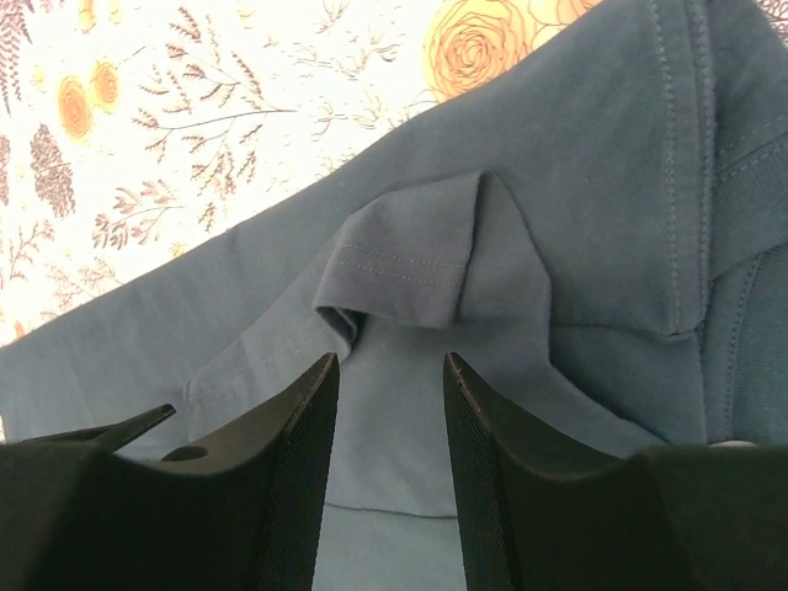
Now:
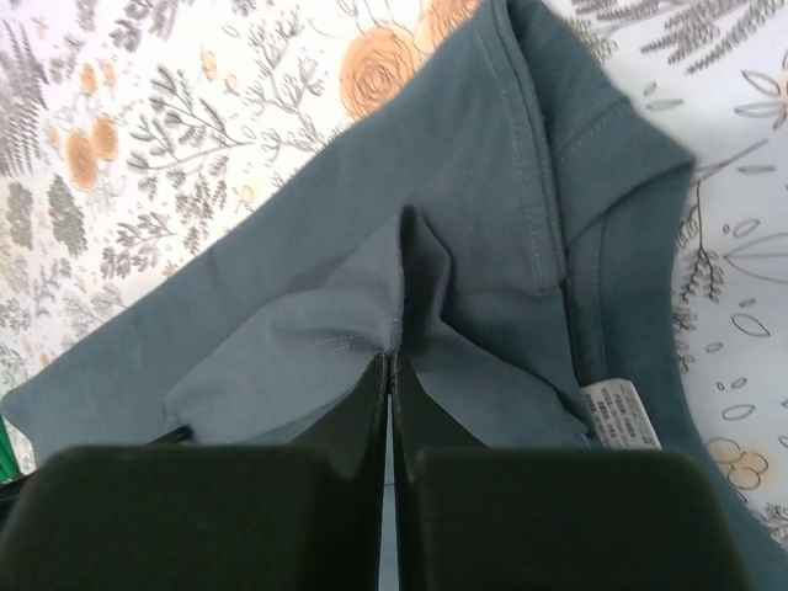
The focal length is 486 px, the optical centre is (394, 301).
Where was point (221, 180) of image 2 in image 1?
[250, 151]
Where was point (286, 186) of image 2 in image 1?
[338, 168]
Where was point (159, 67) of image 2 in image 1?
[182, 7]
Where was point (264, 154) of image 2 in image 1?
[309, 126]
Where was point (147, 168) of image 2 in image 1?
[157, 127]
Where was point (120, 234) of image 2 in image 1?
[117, 200]
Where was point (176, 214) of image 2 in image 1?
[190, 185]
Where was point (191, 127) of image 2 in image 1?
[217, 84]
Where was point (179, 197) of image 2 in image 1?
[195, 166]
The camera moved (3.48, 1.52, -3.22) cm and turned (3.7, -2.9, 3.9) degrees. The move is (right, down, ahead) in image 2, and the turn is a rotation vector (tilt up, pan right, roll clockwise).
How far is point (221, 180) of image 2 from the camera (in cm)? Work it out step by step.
Match in image 1: (250, 151)
Lens distortion: small
Corrected for the turn = (250, 151) rotated by (-3.7, 2.9, -3.9) degrees = (270, 195)
Shift in x = 270 − 221 = 49 px
Pixels from centre = 270 − 394 = -124 px
Depth = (focal length × move right − pixels from centre × move ahead) / shift = (486 × 3.48 − (-124) × (-3.22)) / 49 = (1691.28 − 399.28) / 49 = 1292 / 49 = 26.4 cm
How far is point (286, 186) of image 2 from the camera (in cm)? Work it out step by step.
Match in image 1: (338, 168)
Lens distortion: small
Corrected for the turn = (338, 168) rotated by (-3.7, 2.9, -3.9) degrees = (356, 205)
Shift in x = 356 − 286 = 70 px
Pixels from centre = 356 − 394 = -38 px
Depth = (focal length × move right − pixels from centre × move ahead) / shift = (486 × 3.48 − (-38) × (-3.22)) / 70 = (1691.28 − 122.36) / 70 = 1568.92 / 70 = 22.4 cm
